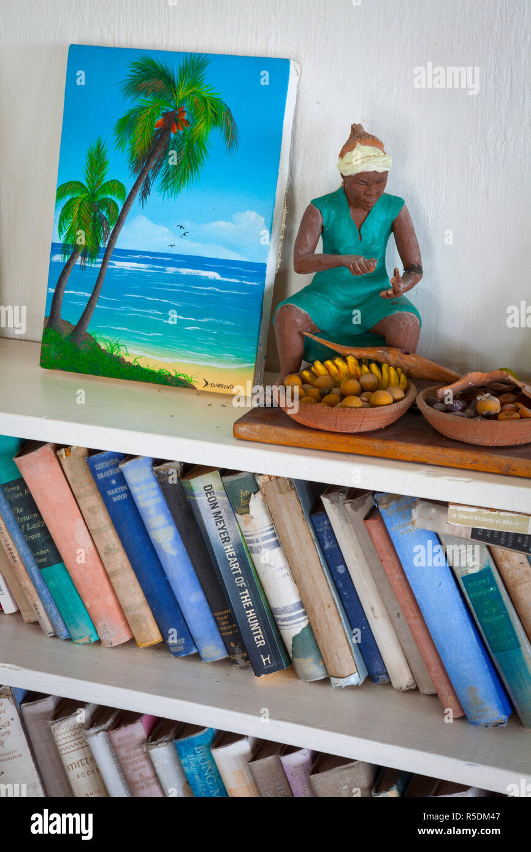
Q1. What depth would a depth sensor at the camera report for the clay sculpture of seated woman @ (353, 265)?
a: 371 mm b: 558 mm c: 1261 mm d: 839 mm
A1. d

Q2. If I'm looking through this camera, how far away is the blue book @ (446, 614)?
a: 866 mm b: 1482 mm
A2. a

Q3. How far apart are the clay sculpture of seated woman @ (353, 265) and the pink book @ (73, 539) in real space, point to point?
a: 48 mm b: 185 mm c: 95 mm d: 363 mm
A3. d

